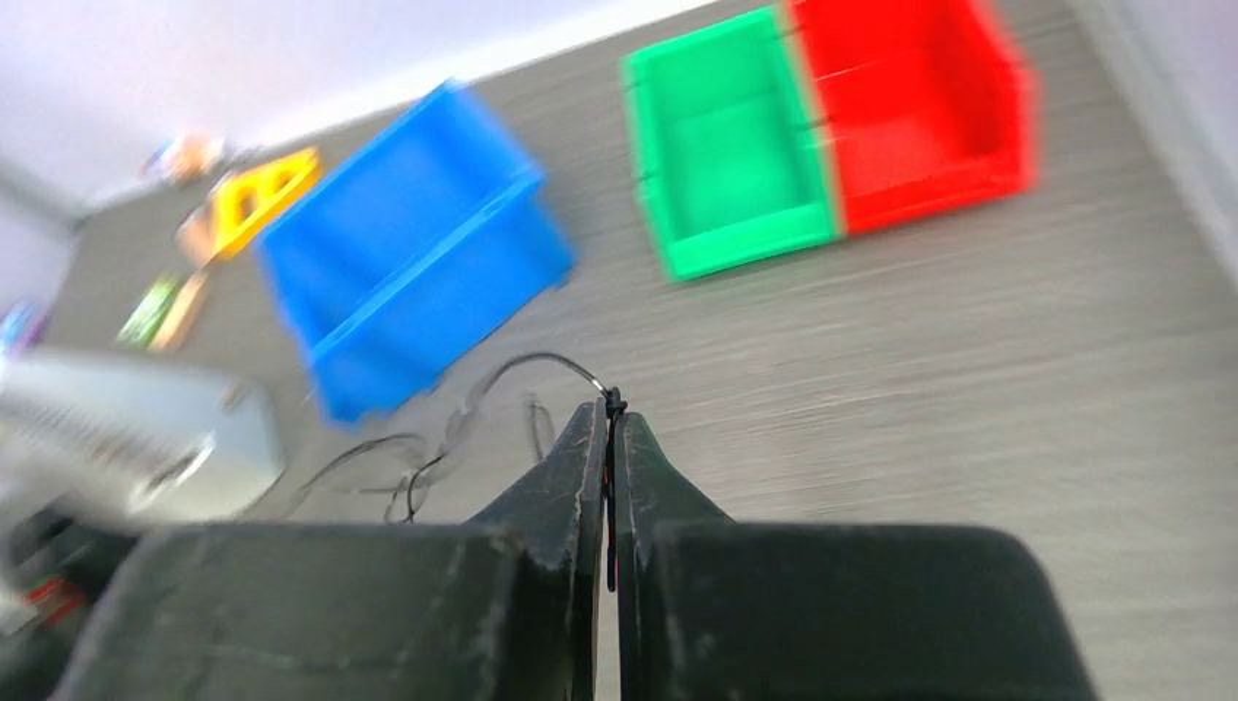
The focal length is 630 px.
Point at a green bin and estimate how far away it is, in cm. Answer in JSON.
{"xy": [736, 203], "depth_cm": 49.8}
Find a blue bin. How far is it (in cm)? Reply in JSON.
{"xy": [435, 218], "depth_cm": 57.3}
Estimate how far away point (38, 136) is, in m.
0.731
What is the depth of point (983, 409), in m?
0.385
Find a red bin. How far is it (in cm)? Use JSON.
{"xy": [921, 79], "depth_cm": 48.9}
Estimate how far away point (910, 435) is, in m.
0.392
